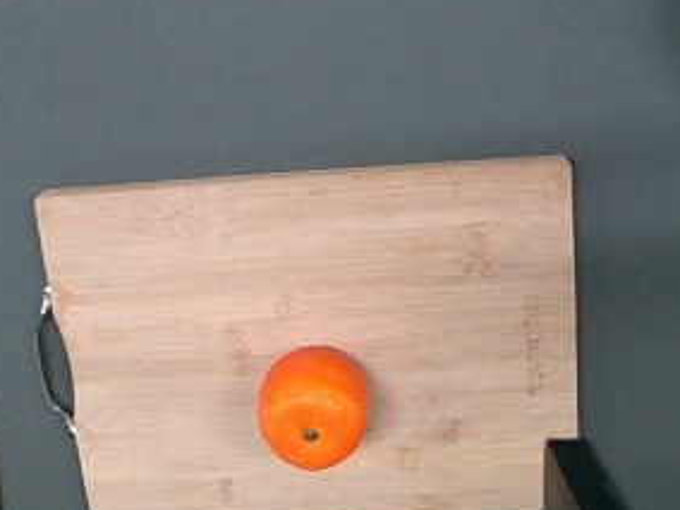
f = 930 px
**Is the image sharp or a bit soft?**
It is a bit soft, with fine details slightly blurred.

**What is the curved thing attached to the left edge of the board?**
It is a metal handle.

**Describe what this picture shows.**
An orange citrus fruit sits on a light wooden cutting board with a metal handle, which lies on a plain dark grey surface.

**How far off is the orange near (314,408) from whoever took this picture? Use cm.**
55.4

